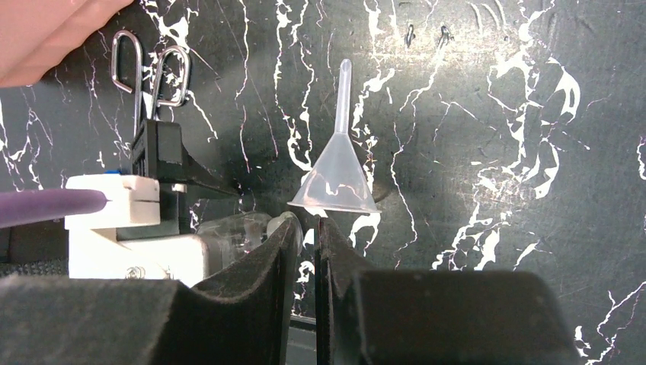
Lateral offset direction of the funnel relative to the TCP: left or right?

right

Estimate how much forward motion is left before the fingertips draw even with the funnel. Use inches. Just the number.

2.9

